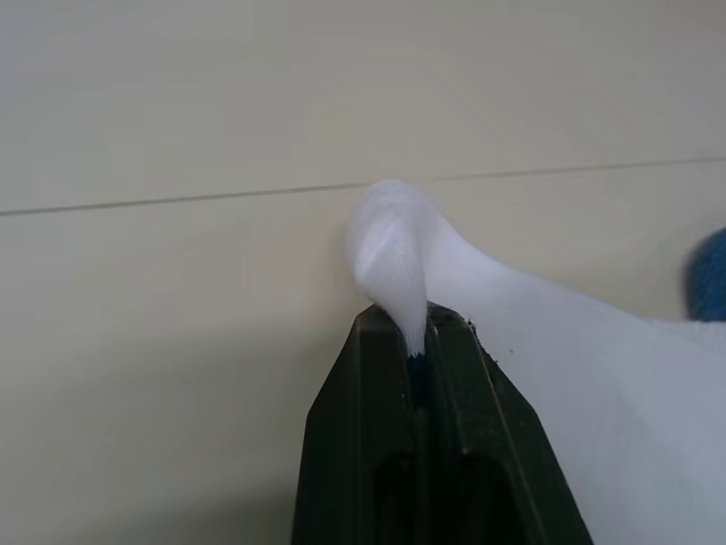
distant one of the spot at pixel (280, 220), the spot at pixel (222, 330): the spot at pixel (280, 220)
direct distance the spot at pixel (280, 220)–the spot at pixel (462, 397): 87 mm
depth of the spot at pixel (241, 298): 117 mm
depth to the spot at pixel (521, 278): 113 mm
